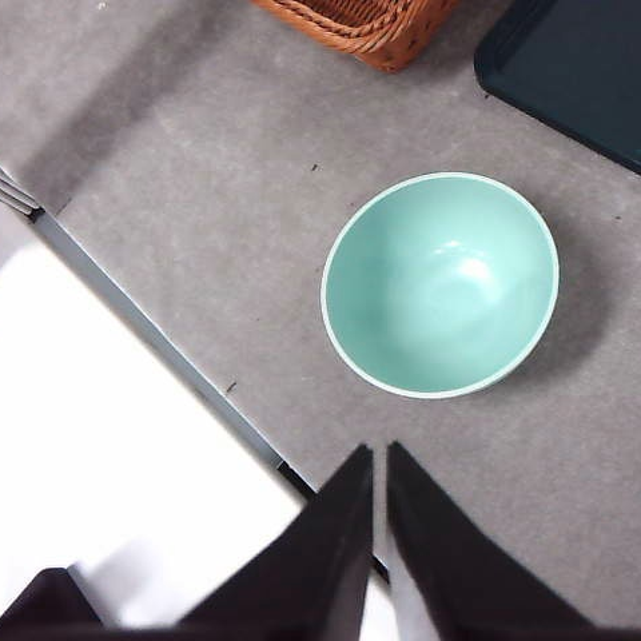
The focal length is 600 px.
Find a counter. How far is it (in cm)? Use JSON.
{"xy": [633, 441], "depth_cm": 29.8}
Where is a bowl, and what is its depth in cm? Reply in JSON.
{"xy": [440, 283], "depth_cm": 35.6}
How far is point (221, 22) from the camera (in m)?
0.49
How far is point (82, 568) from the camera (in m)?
0.37
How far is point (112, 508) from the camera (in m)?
0.38
